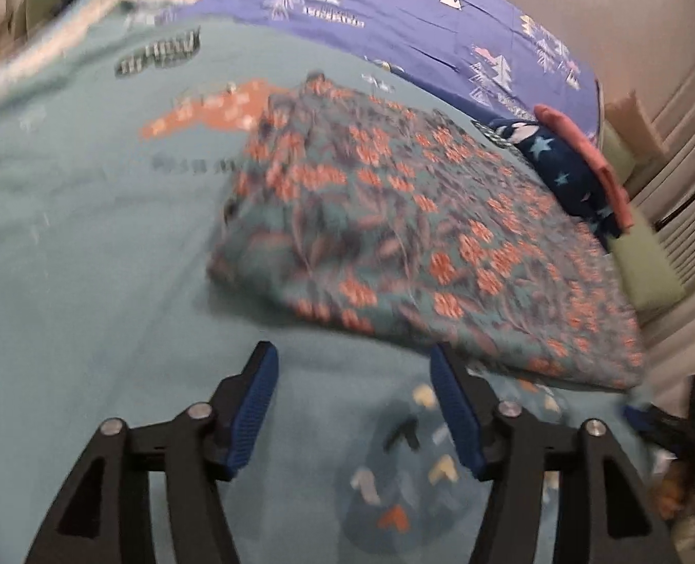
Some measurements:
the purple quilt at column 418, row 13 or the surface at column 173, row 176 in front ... the surface at column 173, row 176
